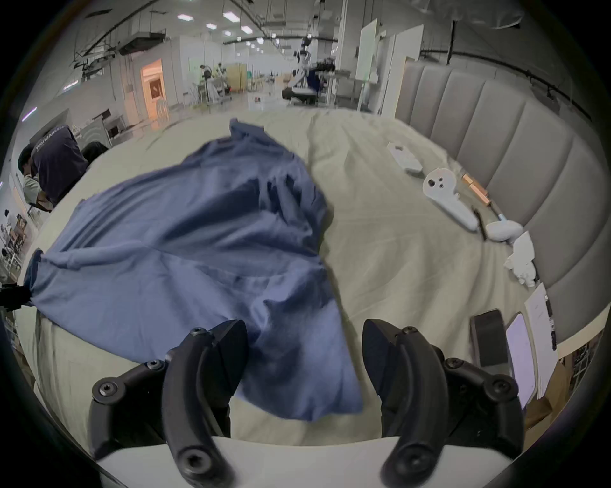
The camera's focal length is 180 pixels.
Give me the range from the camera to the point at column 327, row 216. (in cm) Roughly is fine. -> It's 23cm away.
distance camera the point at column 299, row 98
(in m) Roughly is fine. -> Close to 2.82m.
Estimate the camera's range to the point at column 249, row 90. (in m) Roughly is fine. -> Its depth is about 4.15m.
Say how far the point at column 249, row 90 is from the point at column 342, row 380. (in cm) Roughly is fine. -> Just about 664cm.
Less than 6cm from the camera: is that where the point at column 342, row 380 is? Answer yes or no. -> no
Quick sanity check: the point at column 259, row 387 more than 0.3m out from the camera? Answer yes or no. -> no
